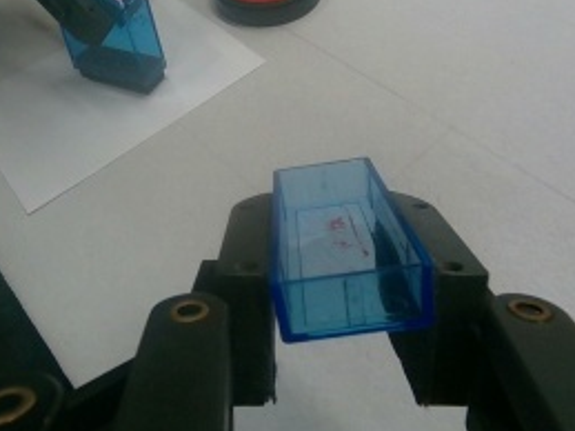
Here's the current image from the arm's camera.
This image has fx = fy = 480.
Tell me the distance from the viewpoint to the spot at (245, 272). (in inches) In camera coordinates, the spot at (245, 272) has a depth of 3.0 inches.
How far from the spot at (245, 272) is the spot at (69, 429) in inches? The segment joining the spot at (69, 429) and the spot at (245, 272) has a length of 1.3 inches.
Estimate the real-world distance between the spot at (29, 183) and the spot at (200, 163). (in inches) Between the spot at (29, 183) and the spot at (200, 163), the distance is 3.4 inches.
